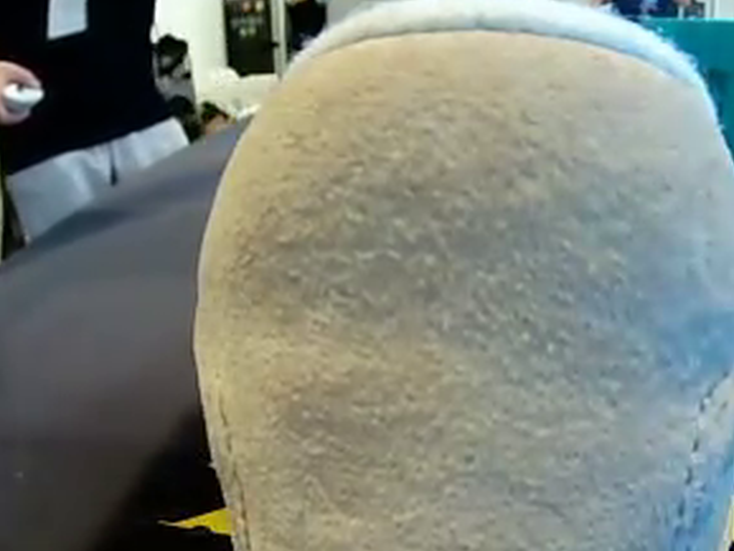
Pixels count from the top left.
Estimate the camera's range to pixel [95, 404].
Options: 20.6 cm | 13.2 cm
20.6 cm
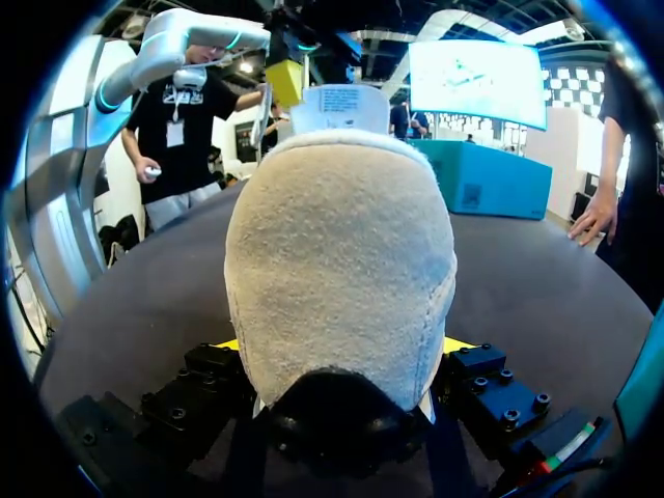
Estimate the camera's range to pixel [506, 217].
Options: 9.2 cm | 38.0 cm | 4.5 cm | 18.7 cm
38.0 cm
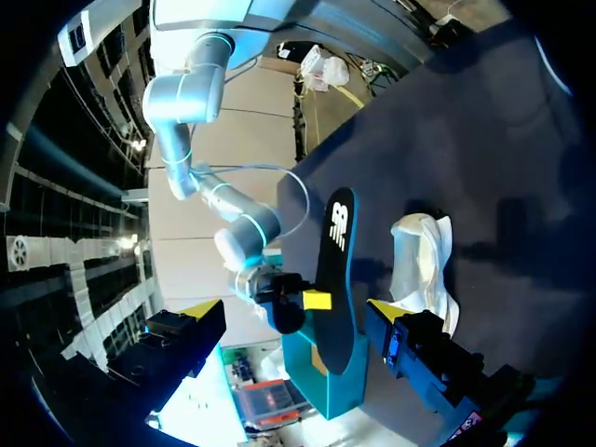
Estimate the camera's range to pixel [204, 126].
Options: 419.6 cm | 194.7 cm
194.7 cm
